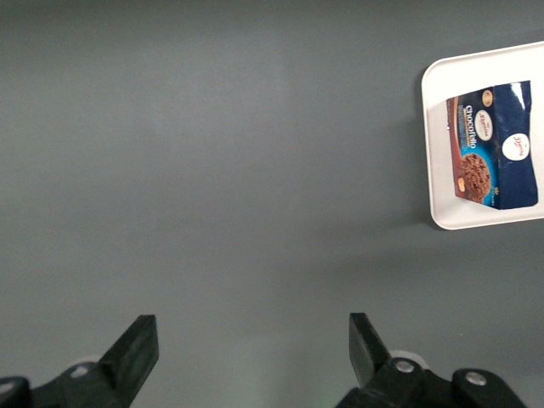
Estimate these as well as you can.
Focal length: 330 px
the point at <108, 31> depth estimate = 18.8 inches.
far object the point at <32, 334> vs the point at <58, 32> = The point at <32, 334>.
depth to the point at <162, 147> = 20.0 inches.
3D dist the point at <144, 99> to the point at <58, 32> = 6.1 inches.
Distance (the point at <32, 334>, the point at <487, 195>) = 29.9 inches.
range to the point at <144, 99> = 19.5 inches.
